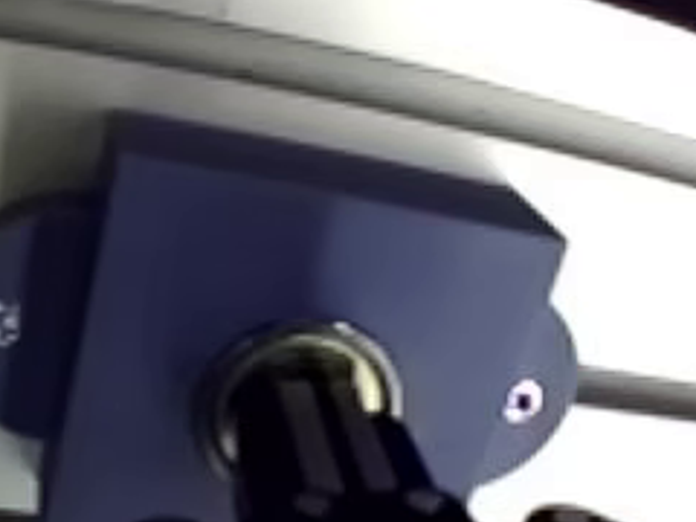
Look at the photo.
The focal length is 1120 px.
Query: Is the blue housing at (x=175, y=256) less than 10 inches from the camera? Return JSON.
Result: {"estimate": true}
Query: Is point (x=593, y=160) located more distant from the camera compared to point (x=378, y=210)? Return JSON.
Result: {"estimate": true}
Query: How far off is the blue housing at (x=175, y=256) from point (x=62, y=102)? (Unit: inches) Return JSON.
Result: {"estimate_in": 1.4}
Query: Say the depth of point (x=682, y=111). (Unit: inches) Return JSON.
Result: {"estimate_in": 8.1}
